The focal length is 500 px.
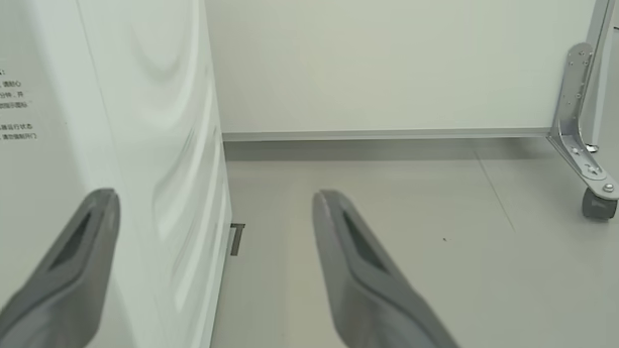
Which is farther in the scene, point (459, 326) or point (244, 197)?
point (244, 197)

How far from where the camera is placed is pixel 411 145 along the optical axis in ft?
3.631

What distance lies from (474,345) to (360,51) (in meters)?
0.500

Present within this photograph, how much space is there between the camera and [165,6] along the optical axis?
0.480 metres

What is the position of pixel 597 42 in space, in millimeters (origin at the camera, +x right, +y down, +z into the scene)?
(451, -211, 913)

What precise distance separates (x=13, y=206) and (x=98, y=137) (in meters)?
0.071

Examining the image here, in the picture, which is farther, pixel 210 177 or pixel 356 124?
pixel 356 124

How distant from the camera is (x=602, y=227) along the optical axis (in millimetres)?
877

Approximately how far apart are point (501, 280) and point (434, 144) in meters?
0.401

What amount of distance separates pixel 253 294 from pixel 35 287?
68.7cm

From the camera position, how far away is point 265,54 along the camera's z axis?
0.892m

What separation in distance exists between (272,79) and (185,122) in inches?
15.57

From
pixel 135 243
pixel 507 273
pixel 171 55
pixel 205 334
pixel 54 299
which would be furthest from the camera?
pixel 507 273

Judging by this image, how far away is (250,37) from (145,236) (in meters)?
0.570

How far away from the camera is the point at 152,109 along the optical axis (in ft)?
1.390

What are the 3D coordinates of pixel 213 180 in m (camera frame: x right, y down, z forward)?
(-0.146, 0.006, 0.727)

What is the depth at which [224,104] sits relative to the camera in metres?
0.942

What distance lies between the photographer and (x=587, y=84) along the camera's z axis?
0.950m

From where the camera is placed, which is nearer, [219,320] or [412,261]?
[219,320]

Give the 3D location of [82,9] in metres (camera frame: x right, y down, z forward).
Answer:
(-0.137, -0.102, 0.280)

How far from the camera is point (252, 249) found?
83.0cm

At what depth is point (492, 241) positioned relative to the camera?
85.0 centimetres

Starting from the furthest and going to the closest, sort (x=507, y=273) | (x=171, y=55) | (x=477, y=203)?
(x=477, y=203) > (x=507, y=273) > (x=171, y=55)
